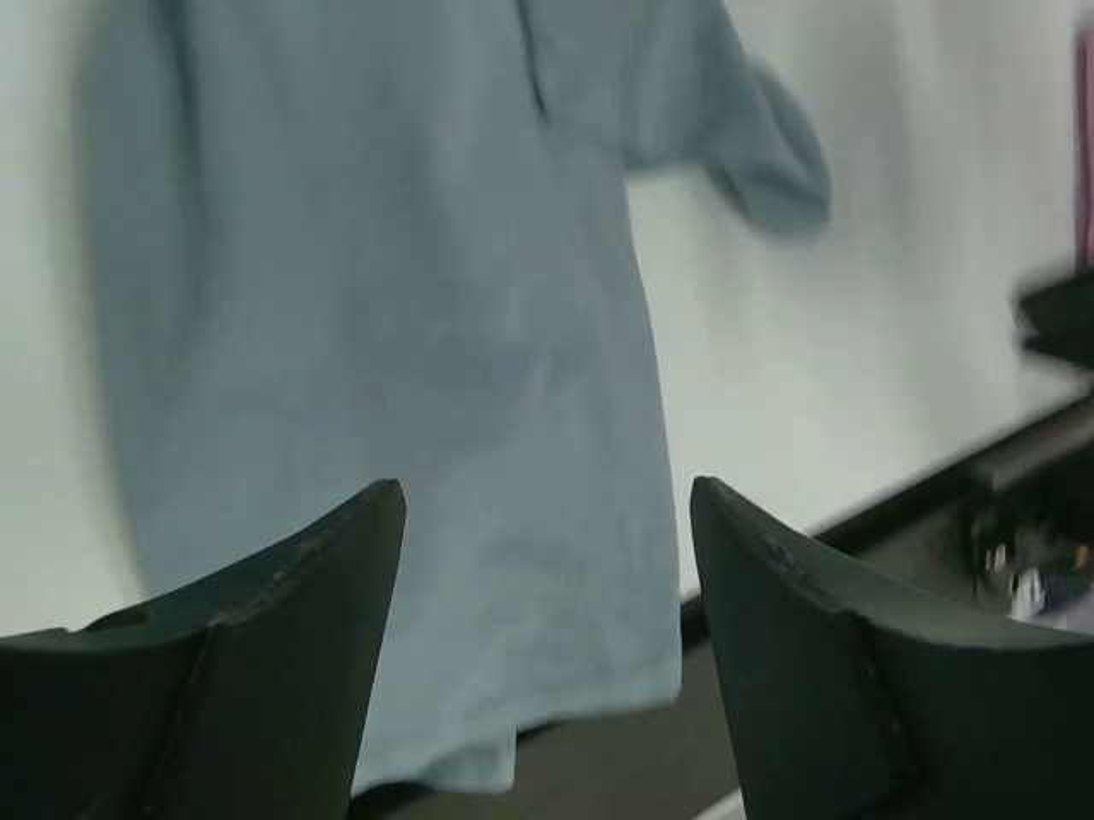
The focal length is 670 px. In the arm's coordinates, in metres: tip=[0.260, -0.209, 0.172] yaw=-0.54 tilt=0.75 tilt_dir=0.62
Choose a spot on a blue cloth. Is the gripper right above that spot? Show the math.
Blue cloth: pixel (363, 255)
Spot straight below the gripper: (422, 381)
Gap right in the picture ≈ -0.022 m
Gap up in the picture ≈ 0.054 m
Picture right, in the arm's axes = (cos(yaw), sin(yaw)) = (cos(-0.54), sin(-0.54)) = (0.858, -0.514)
Picture up, in the arm's axes = (-sin(yaw), cos(yaw)) = (0.514, 0.858)
Move = gap right × picture right + gap up × picture up = -0.022 × (0.858, -0.514) + 0.054 × (0.514, 0.858) = (0.009, 0.058) m
New position = tip + move = (0.260, -0.209) + (0.009, 0.058) = (0.269, -0.151) m
Distance to move = √(0.009² + 0.058²) = 0.059 m
Lined up (within 0.02 m)? 0.059 ≥ 0.02, so no
